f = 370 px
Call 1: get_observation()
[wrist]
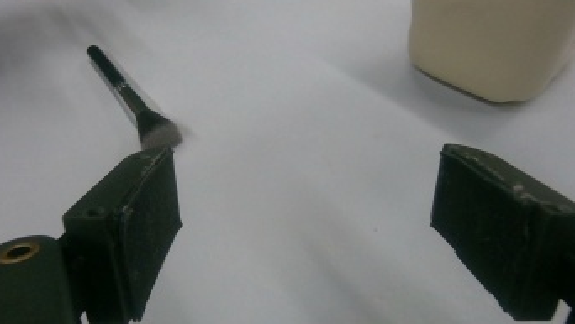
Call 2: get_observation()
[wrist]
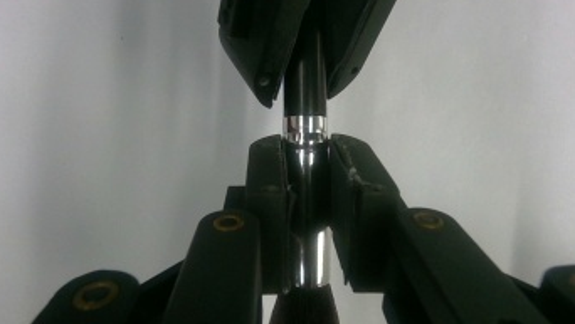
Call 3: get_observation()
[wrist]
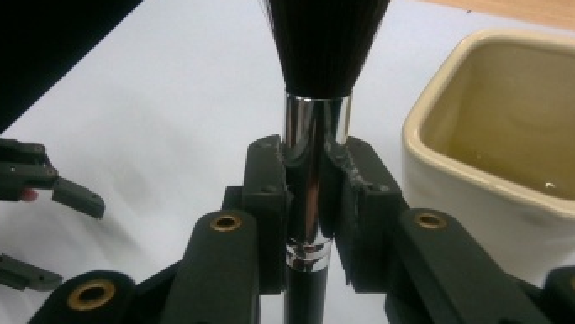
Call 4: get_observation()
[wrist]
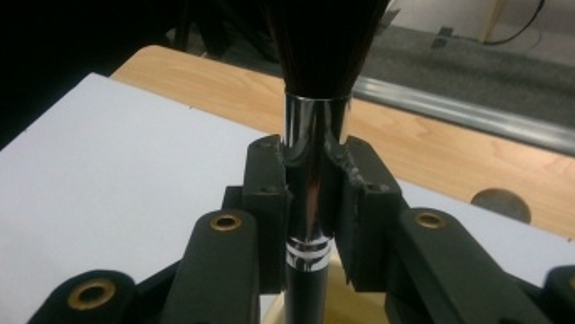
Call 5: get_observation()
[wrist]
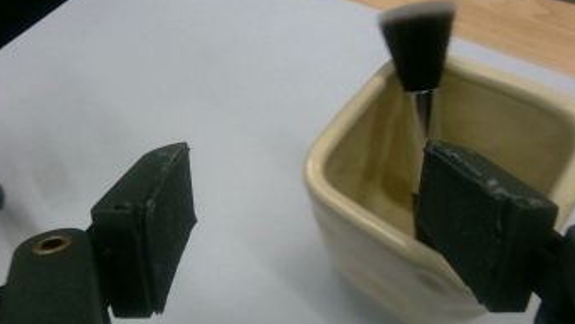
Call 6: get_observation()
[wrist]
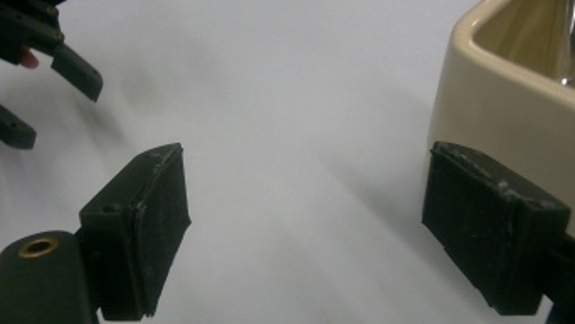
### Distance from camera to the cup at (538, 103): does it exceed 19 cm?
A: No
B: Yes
A

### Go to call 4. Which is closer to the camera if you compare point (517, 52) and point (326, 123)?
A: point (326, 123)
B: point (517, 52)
A

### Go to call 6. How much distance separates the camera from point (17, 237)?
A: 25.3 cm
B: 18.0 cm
A

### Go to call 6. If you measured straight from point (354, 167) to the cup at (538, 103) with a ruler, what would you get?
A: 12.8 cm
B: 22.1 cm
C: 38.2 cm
A

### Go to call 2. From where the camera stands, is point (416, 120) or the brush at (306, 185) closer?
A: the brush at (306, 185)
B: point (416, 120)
A

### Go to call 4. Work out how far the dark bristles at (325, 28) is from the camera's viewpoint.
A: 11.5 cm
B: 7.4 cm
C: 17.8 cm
B

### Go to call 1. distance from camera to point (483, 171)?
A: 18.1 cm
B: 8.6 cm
B

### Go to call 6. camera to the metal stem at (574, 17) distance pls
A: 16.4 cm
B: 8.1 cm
A

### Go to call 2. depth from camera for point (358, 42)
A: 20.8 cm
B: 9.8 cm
B

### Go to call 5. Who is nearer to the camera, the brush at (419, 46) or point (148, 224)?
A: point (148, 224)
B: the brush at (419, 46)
A

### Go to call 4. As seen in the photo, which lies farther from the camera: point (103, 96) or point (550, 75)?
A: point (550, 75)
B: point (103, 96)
A

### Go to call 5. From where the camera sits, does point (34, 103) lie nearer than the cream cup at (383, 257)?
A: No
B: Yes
A

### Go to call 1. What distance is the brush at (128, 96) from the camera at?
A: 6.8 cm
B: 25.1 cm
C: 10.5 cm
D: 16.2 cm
B

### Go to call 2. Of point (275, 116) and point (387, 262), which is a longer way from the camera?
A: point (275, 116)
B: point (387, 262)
A

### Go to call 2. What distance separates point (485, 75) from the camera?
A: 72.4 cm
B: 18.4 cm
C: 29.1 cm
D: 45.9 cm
B

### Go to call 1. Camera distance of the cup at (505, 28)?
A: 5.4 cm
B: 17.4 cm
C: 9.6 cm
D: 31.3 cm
B

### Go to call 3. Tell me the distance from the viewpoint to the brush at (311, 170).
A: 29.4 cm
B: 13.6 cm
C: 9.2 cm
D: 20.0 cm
C

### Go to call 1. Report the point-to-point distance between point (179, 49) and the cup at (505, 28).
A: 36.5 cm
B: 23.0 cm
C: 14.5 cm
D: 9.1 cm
B

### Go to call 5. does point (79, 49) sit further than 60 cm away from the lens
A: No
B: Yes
A

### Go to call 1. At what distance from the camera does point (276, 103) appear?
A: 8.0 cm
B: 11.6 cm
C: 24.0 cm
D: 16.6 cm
C

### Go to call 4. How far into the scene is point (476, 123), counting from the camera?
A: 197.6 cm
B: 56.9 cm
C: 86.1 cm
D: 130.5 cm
D

